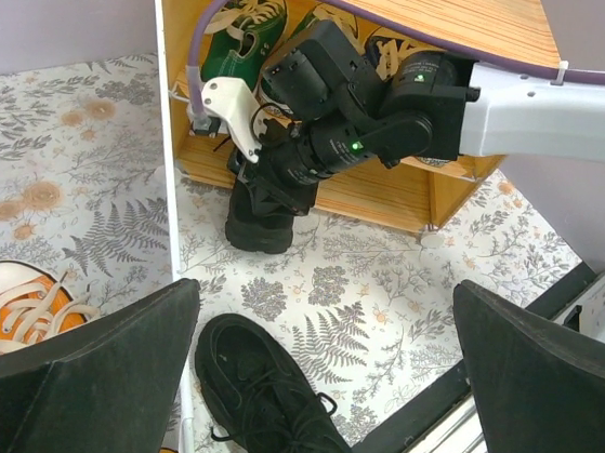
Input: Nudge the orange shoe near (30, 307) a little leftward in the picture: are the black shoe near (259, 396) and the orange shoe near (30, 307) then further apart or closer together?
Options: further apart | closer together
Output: further apart
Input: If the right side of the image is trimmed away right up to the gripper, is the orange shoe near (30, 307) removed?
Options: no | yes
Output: no
